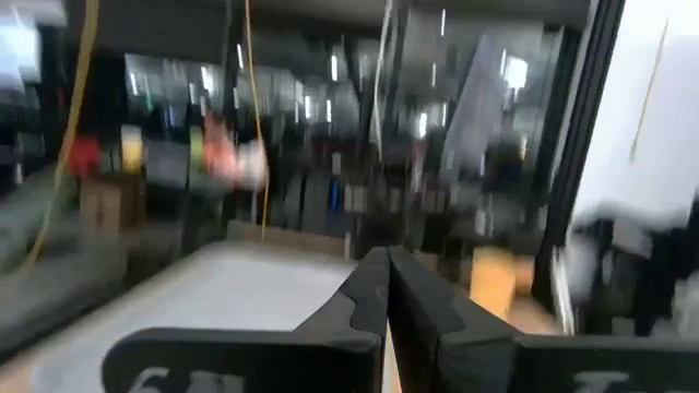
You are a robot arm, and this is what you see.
From where the camera stands, is the surface at (608, 124) or the surface at (585, 261) closer? Reply in plain English. -> Of the two, the surface at (608, 124) and the surface at (585, 261), the one nearest the camera is the surface at (585, 261).
What is the true 3D distance from the surface at (487, 143) to the surface at (543, 91) in metres? Reply in plain English. -> From the surface at (487, 143) to the surface at (543, 91) it is 0.48 m.
i need the depth for the surface at (98, 192)
Measure in metres. Reply in plain English. -> The z-distance from the camera to the surface at (98, 192) is 2.86 m.
Would the surface at (526, 156) be more than 4 m from the camera in this shot? True or false? -> false
What's the distance to the surface at (679, 239) from the camera position in metres? Reply in plain English. -> Along the camera's viewing axis, the surface at (679, 239) is 0.75 m out.
The surface at (608, 124) and the surface at (679, 239): distance in metres? Reply in plain English. -> From the surface at (608, 124) to the surface at (679, 239) it is 1.66 m.
